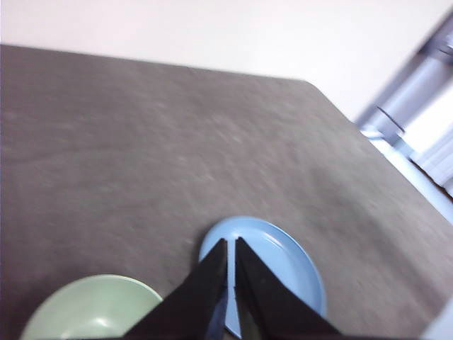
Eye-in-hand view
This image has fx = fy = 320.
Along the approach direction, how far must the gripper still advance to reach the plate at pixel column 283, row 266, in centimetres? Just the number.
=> 32.8
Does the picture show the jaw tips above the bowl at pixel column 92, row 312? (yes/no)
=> Yes
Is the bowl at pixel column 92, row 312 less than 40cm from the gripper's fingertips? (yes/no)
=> Yes
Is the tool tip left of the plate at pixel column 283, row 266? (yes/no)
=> Yes
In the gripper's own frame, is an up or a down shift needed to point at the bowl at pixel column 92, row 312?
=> down
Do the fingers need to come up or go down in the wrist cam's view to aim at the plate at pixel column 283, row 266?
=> down
